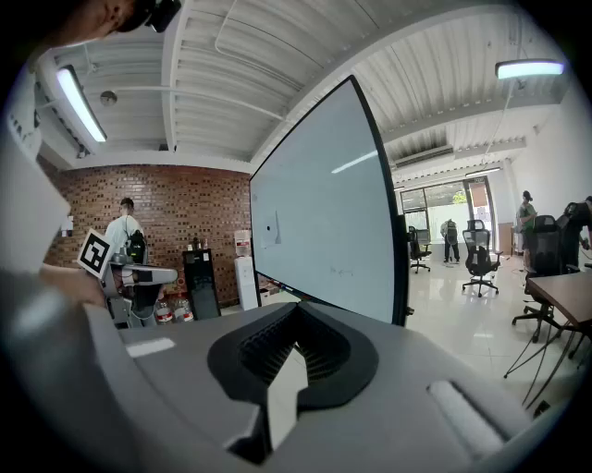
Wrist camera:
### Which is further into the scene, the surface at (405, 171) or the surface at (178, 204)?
surface at (405, 171)

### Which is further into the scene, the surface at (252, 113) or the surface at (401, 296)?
surface at (252, 113)

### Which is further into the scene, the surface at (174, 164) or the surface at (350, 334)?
surface at (174, 164)

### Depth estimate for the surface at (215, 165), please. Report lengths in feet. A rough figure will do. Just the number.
7

